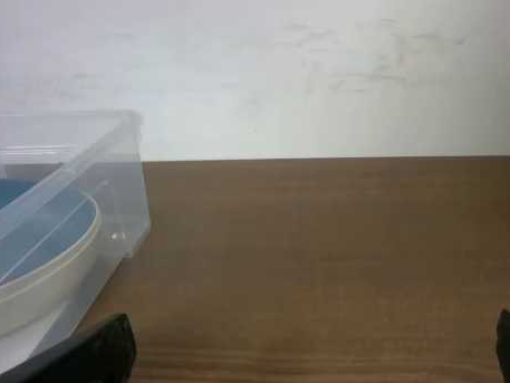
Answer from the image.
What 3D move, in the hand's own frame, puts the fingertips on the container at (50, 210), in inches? 7.2in to the left / 1.6in down / 6.1in forward
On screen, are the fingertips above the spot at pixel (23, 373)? yes
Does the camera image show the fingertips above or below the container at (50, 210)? below
